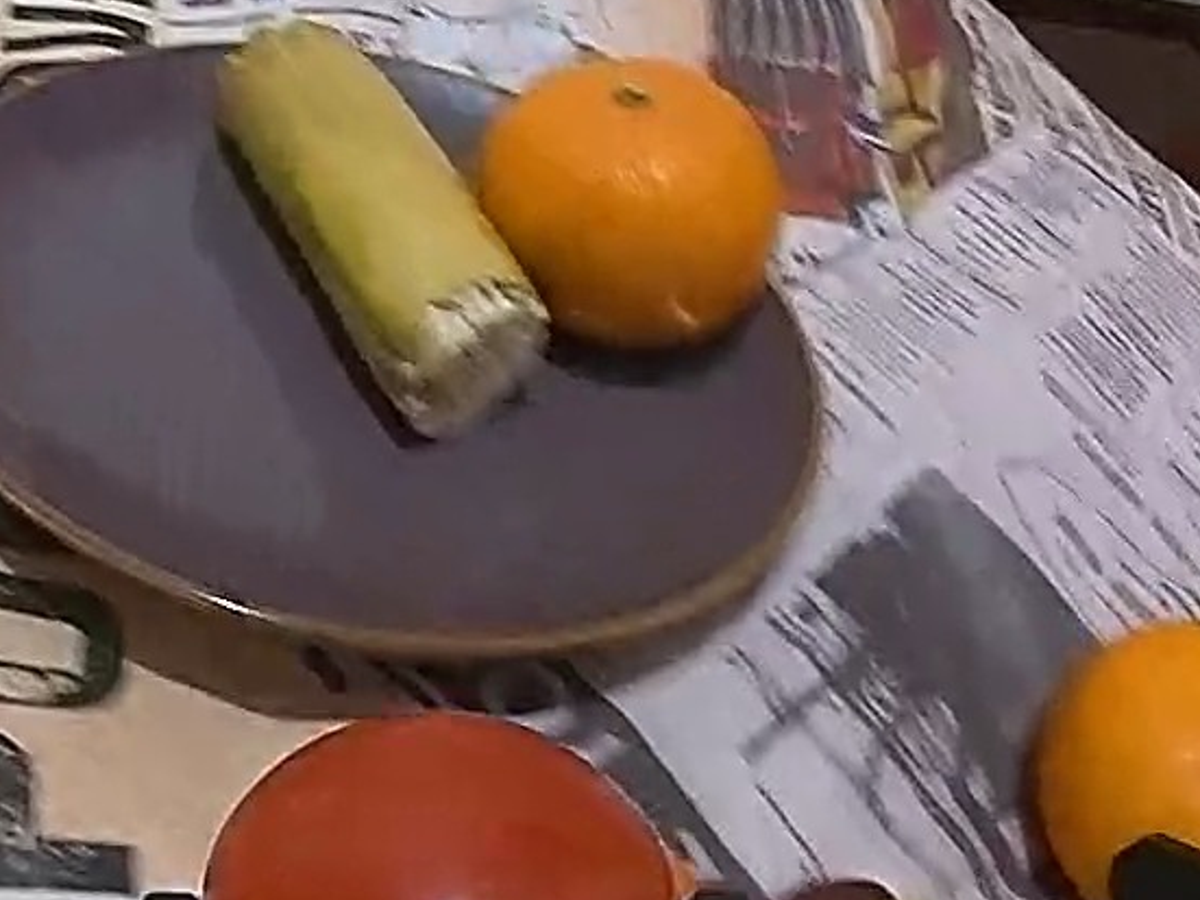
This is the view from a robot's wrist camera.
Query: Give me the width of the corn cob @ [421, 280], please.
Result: Around 3.5 centimetres across.
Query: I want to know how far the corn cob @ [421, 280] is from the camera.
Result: It's about 24.6 centimetres away.
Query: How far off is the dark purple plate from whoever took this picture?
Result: Approximately 25.7 centimetres.
